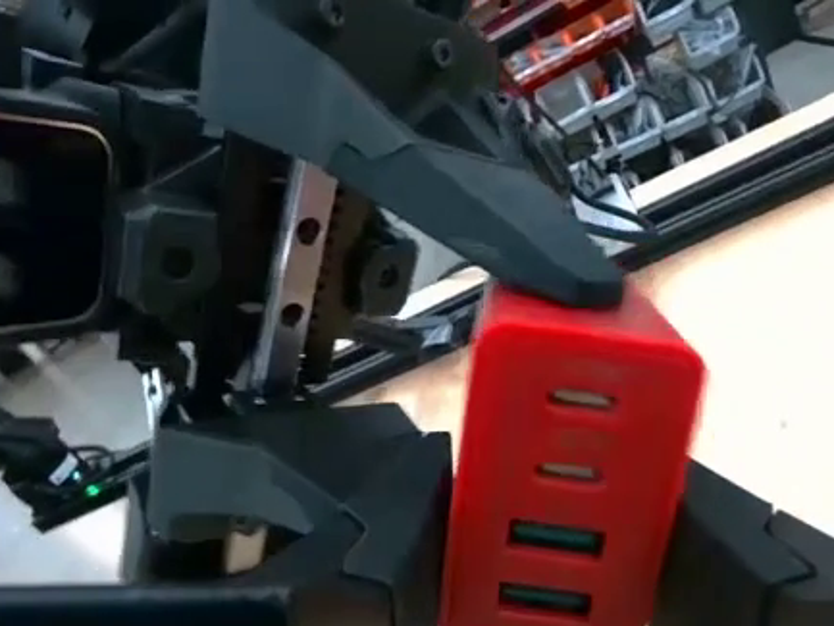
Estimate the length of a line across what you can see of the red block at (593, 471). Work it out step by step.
True size ~ 2.7 cm
Endpoints: (458, 451), (683, 485)
Size in the image = sqrt((683 - 458)**2 + (485 - 451)**2) = 228 px
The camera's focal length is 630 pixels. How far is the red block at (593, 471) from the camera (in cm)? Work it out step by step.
Distance = focal length * true size / size in the image = 630 * 2.7 / 228 = 7.5 cm
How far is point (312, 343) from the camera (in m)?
0.159
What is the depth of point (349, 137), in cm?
10.1
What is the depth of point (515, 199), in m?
0.093
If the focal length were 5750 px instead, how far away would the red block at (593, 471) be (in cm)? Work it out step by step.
Distance = focal length * true size / size in the image = 5750 * 2.7 / 228 = 68.1 cm
